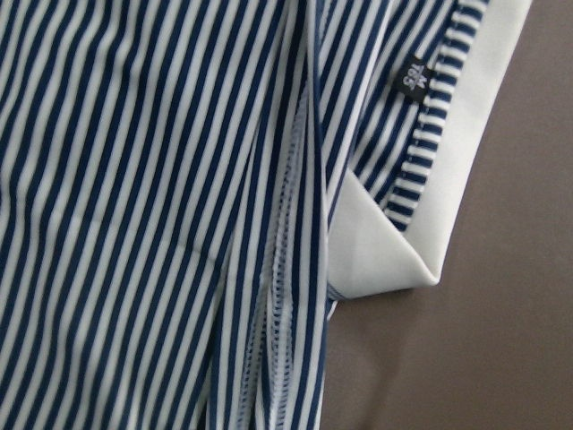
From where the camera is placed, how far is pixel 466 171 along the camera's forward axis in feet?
0.549

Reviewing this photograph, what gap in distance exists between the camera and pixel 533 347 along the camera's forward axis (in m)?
0.187

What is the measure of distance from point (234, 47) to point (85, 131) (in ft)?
0.194

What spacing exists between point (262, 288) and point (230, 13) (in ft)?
0.324

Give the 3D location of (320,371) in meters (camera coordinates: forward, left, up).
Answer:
(0.153, -0.012, -0.058)

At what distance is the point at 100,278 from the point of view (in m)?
0.148

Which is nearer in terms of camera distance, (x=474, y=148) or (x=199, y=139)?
(x=199, y=139)

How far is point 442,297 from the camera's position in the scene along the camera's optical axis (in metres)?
0.178

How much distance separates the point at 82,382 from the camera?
14.8cm

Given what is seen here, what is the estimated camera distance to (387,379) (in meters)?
0.177

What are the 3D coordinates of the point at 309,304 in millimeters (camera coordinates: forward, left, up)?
(150, -8, -33)

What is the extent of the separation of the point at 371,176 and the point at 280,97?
4.7cm

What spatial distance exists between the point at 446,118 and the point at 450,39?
30 millimetres

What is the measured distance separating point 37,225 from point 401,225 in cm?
13.3

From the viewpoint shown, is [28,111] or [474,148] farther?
[474,148]

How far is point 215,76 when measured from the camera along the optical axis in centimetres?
14.7

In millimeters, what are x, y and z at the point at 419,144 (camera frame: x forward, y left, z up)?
(160, -51, 27)

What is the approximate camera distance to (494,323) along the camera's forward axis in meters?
0.183

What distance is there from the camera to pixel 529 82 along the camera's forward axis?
176mm

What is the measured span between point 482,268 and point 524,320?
0.107 feet
